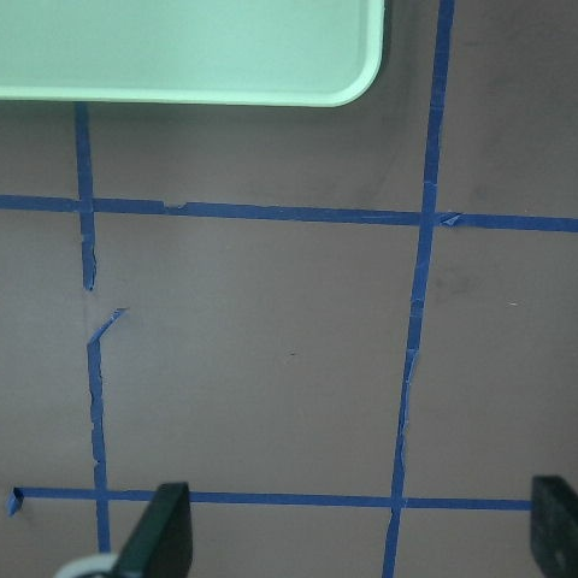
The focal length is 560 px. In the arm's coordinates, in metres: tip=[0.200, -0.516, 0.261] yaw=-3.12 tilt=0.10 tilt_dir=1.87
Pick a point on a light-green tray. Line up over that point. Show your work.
Light-green tray: at (308, 53)
Going straight down, the gripper lands at: (323, 297)
Offset right in the image ≈ -0.007 m
Offset up in the image ≈ 0.169 m
Image right, in the arm's axes = (cos(yaw), sin(yaw)) = (cos(-3.12), sin(-3.12)) = (-1.000, -0.022)
Image up, in the arm's axes = (-sin(yaw), cos(yaw)) = (0.022, -1.000)
Move = offset right * image right + offset up * image up = -0.007 * (-1.000, -0.022) + 0.169 * (0.022, -1.000) = (0.011, -0.169) m
Goal = tip + move = (0.200, -0.516) + (0.011, -0.169) = (0.211, -0.685) m
Length of the move = sqrt(0.011^2 + (-0.169)^2) = 0.169 m
Lined up already (within 0.02 m)? 0.169 >= 0.02, so no
